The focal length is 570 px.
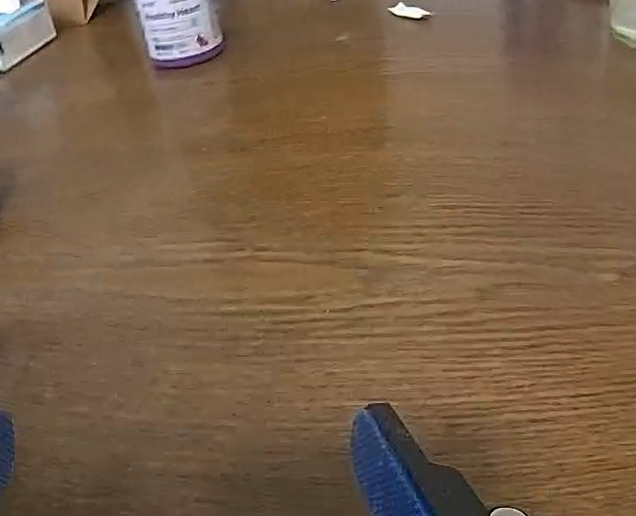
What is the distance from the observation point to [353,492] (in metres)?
0.160

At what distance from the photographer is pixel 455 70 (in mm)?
380

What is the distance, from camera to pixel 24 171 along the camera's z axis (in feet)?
1.085

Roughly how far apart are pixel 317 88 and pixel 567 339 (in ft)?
0.802

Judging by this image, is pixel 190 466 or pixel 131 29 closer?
pixel 190 466

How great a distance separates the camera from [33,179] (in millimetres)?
320

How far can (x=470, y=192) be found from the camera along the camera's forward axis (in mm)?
268

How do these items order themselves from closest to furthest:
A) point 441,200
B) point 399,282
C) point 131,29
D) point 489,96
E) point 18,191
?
1. point 399,282
2. point 441,200
3. point 18,191
4. point 489,96
5. point 131,29

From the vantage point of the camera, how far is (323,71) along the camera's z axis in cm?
39.6

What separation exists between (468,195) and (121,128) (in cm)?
23.2

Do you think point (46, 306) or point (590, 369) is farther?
point (46, 306)

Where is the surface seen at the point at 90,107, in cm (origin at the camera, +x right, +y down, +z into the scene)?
(-17.0, -11.7, 39.5)

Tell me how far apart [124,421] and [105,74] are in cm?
36.4

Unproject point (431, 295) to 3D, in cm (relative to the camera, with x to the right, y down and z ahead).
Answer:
(4.5, 1.5, 22.0)

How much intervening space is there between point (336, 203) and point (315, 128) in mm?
78

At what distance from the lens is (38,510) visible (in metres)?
0.155

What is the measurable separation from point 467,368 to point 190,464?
9.9 cm

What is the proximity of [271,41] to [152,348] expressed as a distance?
334 mm

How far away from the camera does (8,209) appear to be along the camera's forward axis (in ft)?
0.968

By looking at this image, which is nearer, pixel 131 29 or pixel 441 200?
pixel 441 200

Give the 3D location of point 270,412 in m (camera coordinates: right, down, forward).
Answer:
(-0.015, 0.051, 0.184)

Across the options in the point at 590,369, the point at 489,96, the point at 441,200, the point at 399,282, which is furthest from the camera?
the point at 489,96

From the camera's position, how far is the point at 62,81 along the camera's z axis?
17.83 inches
